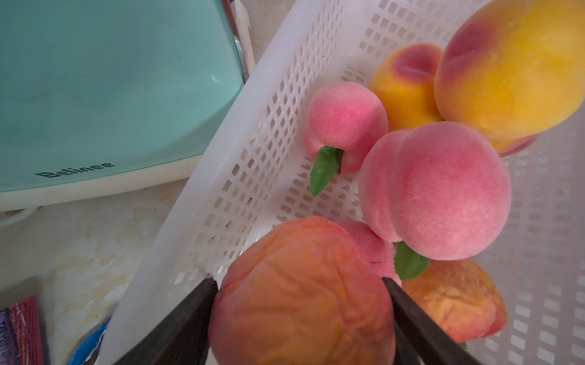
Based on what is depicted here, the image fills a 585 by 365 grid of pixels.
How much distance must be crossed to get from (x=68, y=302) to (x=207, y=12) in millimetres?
238

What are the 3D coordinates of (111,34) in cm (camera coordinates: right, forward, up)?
(-7.0, 7.8, 5.1)

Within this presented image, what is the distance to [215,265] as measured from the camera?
13.2 cm

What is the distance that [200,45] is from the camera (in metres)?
0.089

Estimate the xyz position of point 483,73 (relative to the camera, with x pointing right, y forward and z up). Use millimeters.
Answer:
(114, 122, 58)

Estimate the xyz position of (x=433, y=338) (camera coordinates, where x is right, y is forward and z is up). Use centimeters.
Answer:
(4.2, 6.1, -4.6)

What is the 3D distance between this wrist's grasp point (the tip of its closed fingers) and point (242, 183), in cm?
6.7

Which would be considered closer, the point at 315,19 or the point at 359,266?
the point at 359,266

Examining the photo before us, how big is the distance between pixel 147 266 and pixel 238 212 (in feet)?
0.195

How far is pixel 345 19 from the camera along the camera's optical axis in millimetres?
202

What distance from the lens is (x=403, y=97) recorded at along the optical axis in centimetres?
17.0

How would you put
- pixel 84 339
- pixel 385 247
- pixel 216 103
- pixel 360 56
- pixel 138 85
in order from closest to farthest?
pixel 138 85, pixel 216 103, pixel 385 247, pixel 84 339, pixel 360 56

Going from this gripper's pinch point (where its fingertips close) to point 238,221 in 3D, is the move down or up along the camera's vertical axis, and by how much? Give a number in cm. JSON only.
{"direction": "up", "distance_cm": 2.0}

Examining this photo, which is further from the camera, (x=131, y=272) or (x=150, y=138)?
(x=131, y=272)

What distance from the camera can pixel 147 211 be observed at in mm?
189

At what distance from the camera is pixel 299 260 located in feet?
0.231

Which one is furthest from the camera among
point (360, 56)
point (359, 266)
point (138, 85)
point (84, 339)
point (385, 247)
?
point (360, 56)

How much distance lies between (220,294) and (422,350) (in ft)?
0.224

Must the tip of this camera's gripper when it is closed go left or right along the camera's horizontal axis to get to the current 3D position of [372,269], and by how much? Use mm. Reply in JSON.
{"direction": "right", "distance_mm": 29}

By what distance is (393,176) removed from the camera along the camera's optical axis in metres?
0.118

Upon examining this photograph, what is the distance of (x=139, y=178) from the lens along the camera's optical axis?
16.4 cm

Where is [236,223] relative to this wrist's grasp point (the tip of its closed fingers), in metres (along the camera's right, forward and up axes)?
(-0.041, 0.050, 0.019)

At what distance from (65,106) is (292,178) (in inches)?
6.00

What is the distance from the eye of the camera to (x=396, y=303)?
0.078 meters

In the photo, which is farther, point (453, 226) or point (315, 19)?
point (315, 19)

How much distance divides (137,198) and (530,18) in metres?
0.300

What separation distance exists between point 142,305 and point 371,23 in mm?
277
